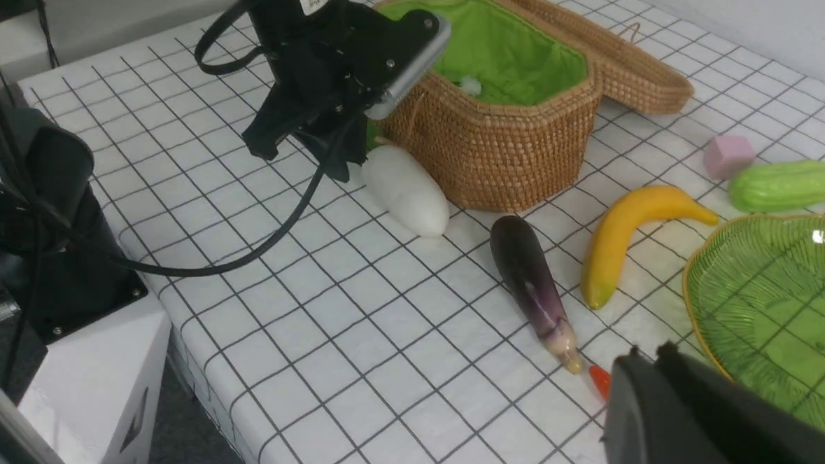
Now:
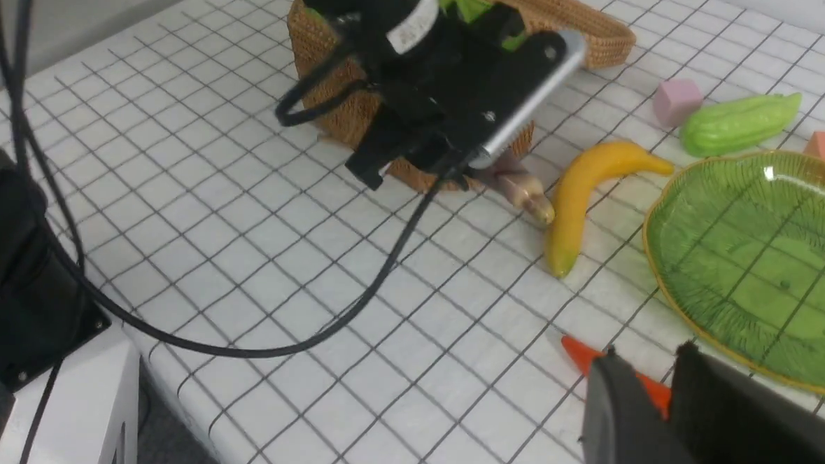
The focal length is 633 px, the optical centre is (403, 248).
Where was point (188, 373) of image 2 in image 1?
[218, 349]
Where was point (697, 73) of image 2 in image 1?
[751, 131]
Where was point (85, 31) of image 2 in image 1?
[158, 19]
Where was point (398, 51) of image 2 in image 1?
moved
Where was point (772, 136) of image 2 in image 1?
[821, 202]
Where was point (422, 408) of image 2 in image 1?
[442, 414]
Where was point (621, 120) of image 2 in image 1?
[670, 167]
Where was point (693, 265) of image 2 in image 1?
[729, 315]
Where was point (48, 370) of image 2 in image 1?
[82, 328]
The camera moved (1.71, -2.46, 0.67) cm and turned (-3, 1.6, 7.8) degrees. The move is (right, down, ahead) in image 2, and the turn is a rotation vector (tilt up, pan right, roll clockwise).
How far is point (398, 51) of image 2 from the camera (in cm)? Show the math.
In image 1: it moved, so can't triangulate
Depth: about 34.6 cm
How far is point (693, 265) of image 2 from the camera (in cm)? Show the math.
In image 1: (729, 315)
Lens distortion: small
Corrected for the turn = (729, 315) rotated by (3, -1.6, -7.8) degrees = (710, 238)
Shift in y = 238 - 265 = -27 px
Pixels from centre = 238 - 248 = -10 px
Depth = (focal length * move down - pixels from centre * move ahead) / shift = (633 * (-2.46) - (-10) * 0.67) / (-27) = (-1557.18 - (-6.7)) / (-27) = -1550.48 / (-27) = 57.4 cm
